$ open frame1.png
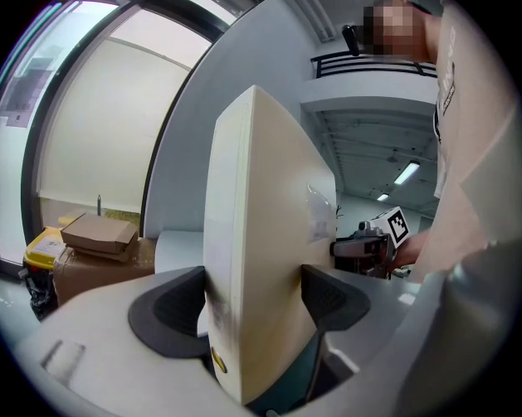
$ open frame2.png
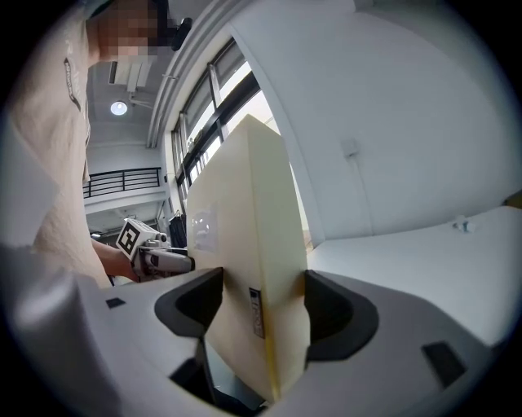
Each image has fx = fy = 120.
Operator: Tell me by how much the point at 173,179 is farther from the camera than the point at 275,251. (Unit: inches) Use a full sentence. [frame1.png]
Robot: The depth gap between the point at 275,251 and the farther point at 173,179 is 20.2 inches.
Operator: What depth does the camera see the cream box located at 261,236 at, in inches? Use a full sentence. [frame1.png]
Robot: The camera is separated from the cream box located at 261,236 by 2.6 inches.
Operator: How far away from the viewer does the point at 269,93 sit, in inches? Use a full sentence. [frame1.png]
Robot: The point at 269,93 appears at a camera distance of 36.1 inches.
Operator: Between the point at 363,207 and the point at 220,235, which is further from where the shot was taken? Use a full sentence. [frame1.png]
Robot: Measured from the camera, the farther of the point at 220,235 and the point at 363,207 is the point at 363,207.
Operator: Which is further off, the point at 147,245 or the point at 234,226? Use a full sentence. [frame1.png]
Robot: From the camera's viewpoint, the farther of the point at 147,245 and the point at 234,226 is the point at 147,245.
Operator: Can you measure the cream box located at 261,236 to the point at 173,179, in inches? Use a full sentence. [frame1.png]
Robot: The cream box located at 261,236 and the point at 173,179 sit about 28.5 inches from each other.
